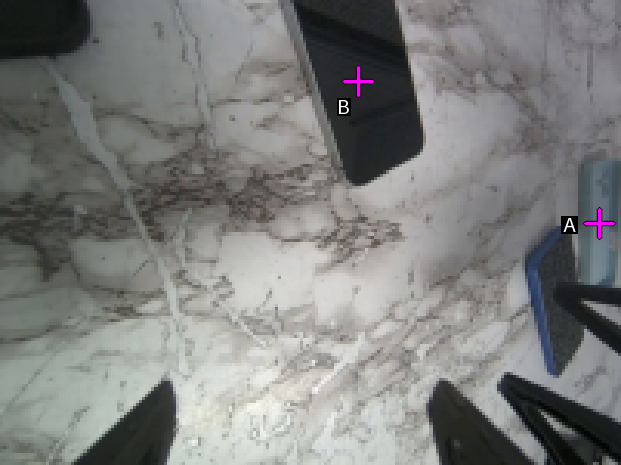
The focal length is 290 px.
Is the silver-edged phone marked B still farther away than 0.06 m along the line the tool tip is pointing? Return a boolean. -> true
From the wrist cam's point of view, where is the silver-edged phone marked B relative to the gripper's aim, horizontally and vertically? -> right 0.036 m, then up 0.087 m
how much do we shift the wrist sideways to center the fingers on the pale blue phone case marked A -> right 0.364 m
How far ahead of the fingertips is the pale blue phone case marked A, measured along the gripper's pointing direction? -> 0.249 m
